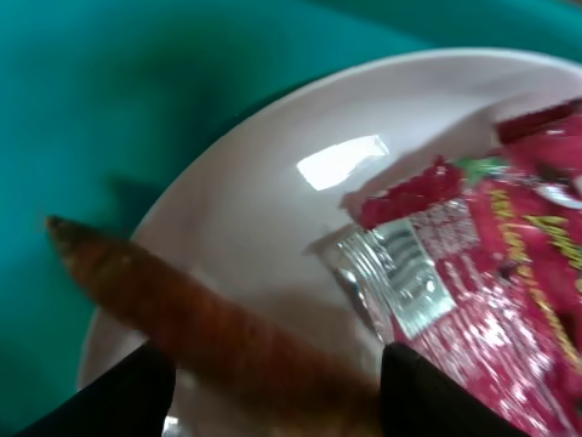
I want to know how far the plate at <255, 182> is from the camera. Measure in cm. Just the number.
9.9
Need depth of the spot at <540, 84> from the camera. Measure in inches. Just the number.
3.6
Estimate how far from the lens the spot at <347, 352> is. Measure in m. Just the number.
0.110
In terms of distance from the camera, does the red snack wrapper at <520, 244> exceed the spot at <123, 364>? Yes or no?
yes
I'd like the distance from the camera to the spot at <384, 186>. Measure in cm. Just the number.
10.0
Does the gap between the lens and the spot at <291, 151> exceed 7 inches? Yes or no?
no
